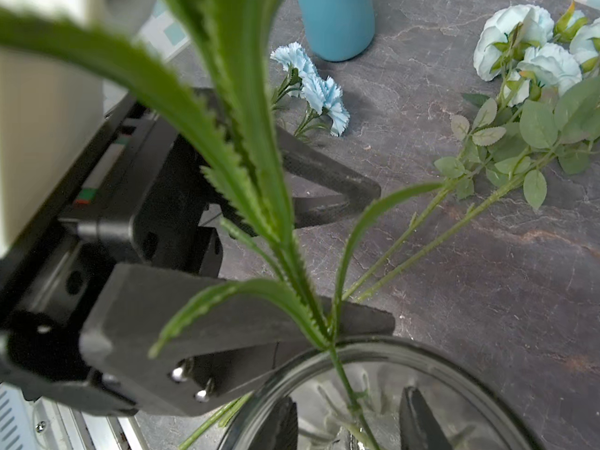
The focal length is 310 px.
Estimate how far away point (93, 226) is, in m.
0.084
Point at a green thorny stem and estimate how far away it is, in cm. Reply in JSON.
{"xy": [516, 181], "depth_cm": 29.8}
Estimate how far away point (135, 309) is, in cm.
7.4
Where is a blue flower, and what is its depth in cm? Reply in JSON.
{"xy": [321, 91], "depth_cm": 36.7}
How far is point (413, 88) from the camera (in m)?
0.410
